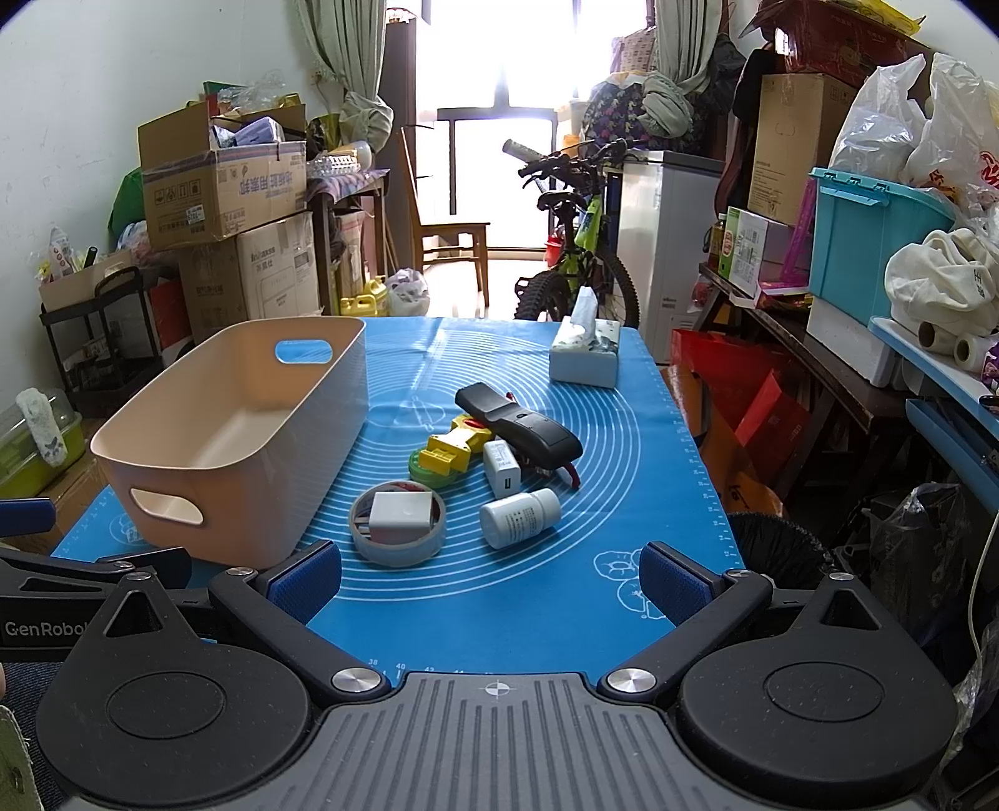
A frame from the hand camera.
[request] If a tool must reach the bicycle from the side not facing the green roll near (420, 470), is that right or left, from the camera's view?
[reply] right
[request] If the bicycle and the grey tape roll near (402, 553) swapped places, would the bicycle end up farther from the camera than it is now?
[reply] no
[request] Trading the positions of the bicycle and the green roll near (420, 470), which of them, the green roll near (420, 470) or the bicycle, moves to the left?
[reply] the bicycle
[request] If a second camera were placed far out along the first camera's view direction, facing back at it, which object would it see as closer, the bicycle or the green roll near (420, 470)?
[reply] the bicycle
